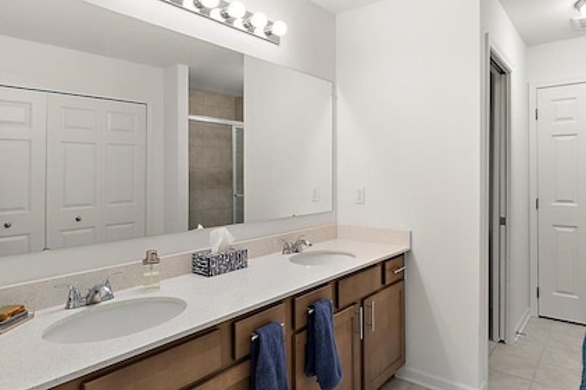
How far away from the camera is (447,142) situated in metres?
2.21

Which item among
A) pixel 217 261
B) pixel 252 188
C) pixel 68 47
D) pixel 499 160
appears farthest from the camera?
pixel 499 160

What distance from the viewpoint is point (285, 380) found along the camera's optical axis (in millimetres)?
1549

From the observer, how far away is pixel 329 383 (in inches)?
66.7

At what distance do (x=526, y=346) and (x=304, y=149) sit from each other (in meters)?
2.14

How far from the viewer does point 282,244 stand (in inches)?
93.8

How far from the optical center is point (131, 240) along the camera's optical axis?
5.76 feet

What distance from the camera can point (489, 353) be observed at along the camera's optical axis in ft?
9.03

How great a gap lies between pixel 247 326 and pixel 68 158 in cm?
90

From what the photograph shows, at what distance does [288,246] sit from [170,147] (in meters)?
0.86

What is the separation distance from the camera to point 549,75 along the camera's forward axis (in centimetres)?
316

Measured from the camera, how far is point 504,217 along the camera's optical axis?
9.33ft

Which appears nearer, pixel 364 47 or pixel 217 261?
pixel 217 261

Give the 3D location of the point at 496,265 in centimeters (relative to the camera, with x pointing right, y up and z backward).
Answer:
(150, -52, -285)

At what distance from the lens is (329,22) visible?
8.73 ft

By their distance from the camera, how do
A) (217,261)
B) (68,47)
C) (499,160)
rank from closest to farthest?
1. (68,47)
2. (217,261)
3. (499,160)

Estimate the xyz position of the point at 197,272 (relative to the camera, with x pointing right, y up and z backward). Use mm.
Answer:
(-421, -347, -1908)

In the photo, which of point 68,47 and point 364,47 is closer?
point 68,47

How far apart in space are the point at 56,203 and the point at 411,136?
1.80 m

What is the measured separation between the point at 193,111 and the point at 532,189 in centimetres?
289

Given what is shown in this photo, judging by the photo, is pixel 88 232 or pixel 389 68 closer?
pixel 88 232

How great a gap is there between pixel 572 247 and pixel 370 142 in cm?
204

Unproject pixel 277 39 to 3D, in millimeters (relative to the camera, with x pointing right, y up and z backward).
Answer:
(-85, 897, -2298)
